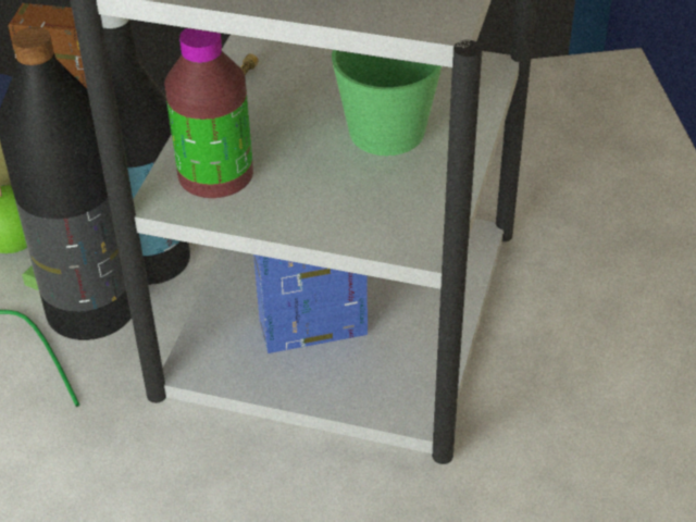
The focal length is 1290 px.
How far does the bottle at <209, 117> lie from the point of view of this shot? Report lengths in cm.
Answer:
96.6 centimetres
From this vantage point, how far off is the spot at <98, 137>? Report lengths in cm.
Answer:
94.7 centimetres
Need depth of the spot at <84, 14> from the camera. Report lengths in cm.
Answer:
86.9 centimetres
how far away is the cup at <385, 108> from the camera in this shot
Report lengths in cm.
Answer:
101.0 centimetres
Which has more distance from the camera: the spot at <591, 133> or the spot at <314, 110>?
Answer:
the spot at <591, 133>
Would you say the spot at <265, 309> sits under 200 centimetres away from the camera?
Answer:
yes
